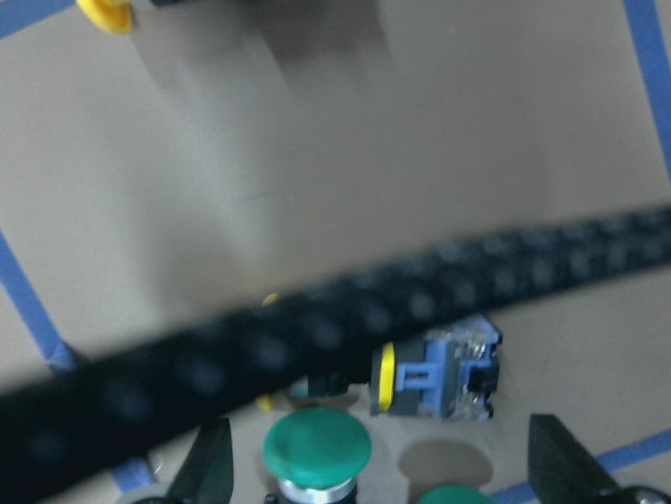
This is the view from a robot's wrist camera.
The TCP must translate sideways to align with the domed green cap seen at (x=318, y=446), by 20 millimetres left.
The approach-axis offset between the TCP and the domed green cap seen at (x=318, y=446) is 22 millimetres.
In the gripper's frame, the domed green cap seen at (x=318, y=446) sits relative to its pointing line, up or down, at 18 millimetres down.
